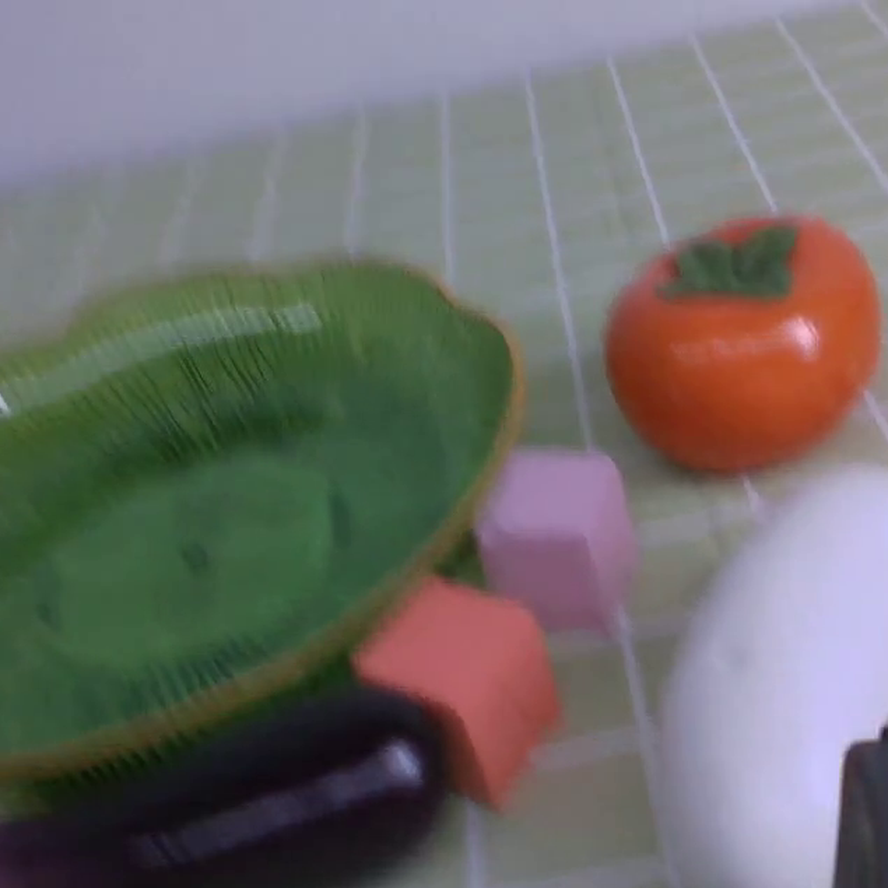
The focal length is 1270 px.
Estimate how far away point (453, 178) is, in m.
0.633
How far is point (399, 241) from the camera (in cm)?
59.0
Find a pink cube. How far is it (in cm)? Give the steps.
Position in the image: (555, 526)
Edge pixels: (555, 630), (560, 451)
Span in the image = sqrt((560 - 555)^2 + (630 - 451)^2) = 179 px
Real span: about 5.2 cm
Depth = focal length * real span / span in the image = 1270 * 5.2 / 179 = 36.9 cm
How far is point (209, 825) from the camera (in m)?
0.294
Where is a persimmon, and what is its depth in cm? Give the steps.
Position in the image: (743, 340)
Edge pixels: (618, 404), (876, 287)
Span in the image = sqrt((876 - 618)^2 + (404 - 287)^2) = 283 px
Real span: about 8.4 cm
Depth = focal length * real span / span in the image = 1270 * 8.4 / 283 = 37.7 cm
